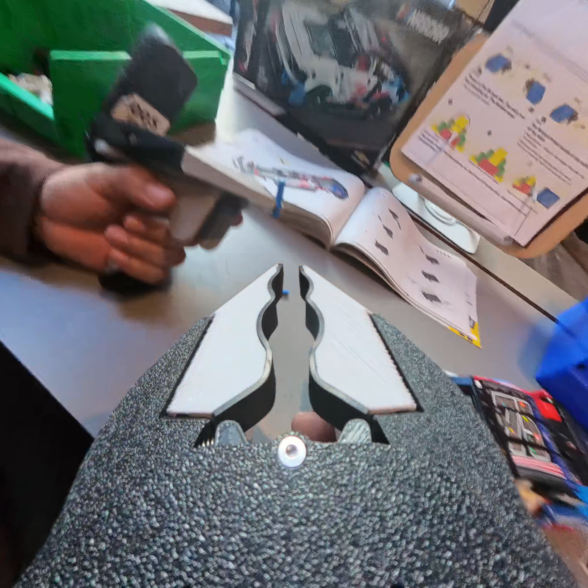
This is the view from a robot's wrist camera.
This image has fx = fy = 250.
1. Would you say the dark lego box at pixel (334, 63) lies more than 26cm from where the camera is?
Yes
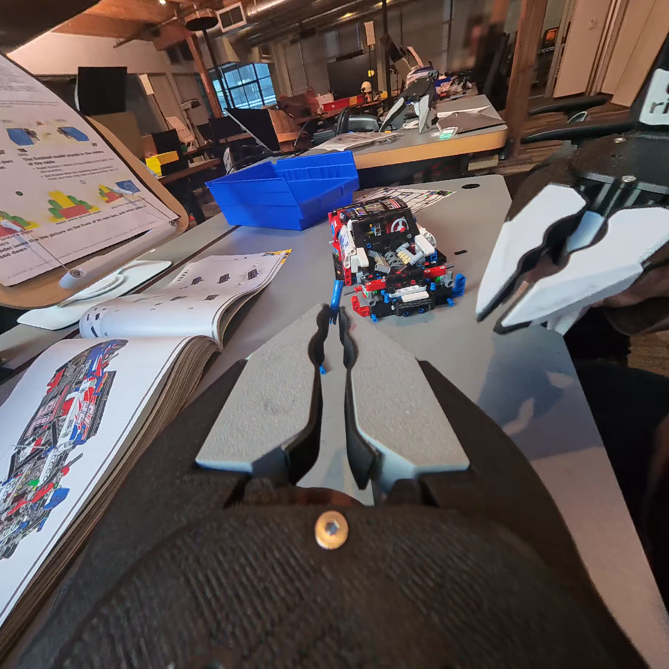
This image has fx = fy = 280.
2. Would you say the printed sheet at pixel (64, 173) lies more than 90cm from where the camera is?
No
